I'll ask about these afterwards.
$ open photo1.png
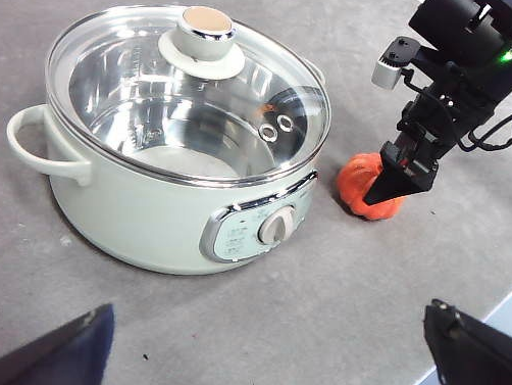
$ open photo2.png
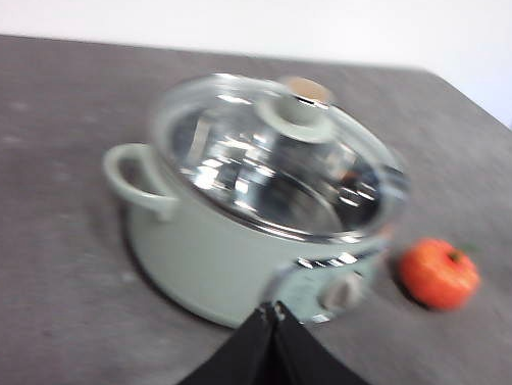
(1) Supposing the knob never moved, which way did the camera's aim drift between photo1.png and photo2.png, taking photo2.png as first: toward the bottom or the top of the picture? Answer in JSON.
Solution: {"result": "the bottom"}
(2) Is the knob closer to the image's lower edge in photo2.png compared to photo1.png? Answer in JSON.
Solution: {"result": "yes"}
